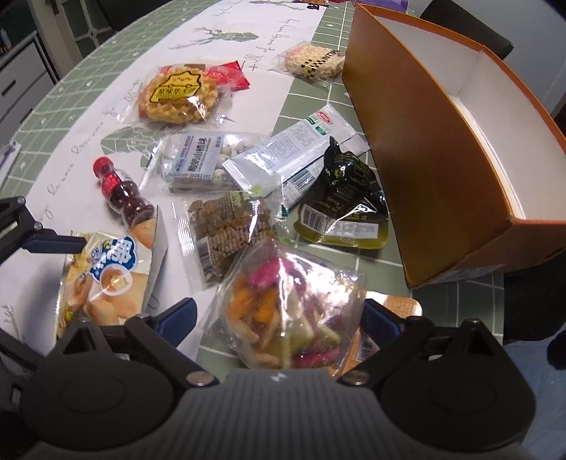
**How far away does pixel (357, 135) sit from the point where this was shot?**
25.2 cm

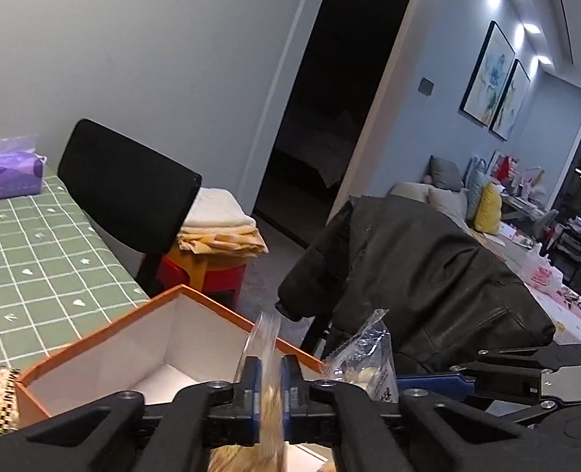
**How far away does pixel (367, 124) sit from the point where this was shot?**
238.6 cm

